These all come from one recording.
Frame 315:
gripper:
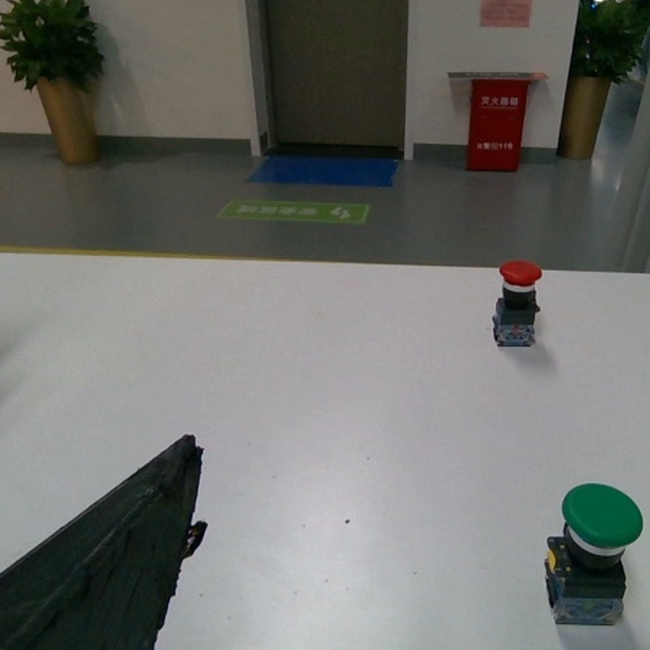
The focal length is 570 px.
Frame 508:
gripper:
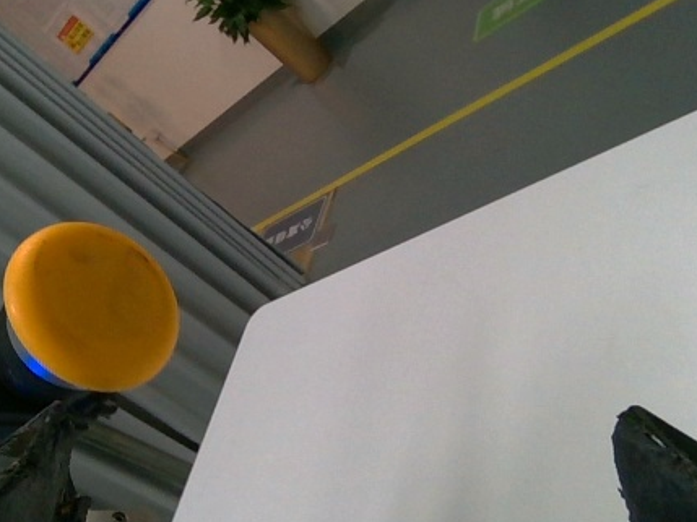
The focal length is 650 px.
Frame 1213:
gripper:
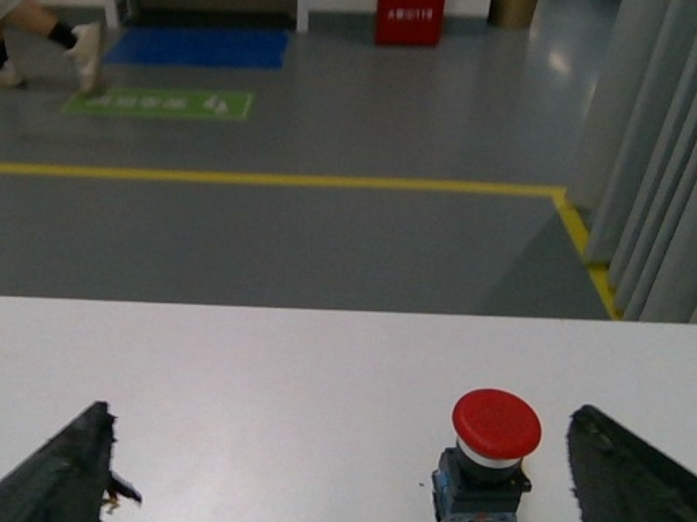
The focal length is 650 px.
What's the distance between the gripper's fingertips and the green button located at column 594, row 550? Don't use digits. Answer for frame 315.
twenty centimetres
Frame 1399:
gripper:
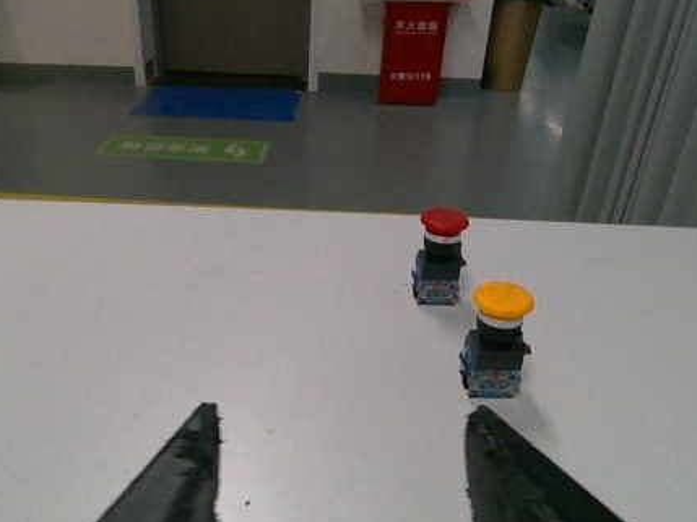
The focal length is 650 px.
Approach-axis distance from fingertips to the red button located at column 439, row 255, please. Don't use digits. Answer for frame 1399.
thirty-eight centimetres
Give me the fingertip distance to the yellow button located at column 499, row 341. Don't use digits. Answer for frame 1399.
thirty-four centimetres
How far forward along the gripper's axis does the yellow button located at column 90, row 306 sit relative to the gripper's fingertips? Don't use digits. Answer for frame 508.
four centimetres
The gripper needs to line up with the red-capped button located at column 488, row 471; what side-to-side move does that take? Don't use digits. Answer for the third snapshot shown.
right by eight centimetres
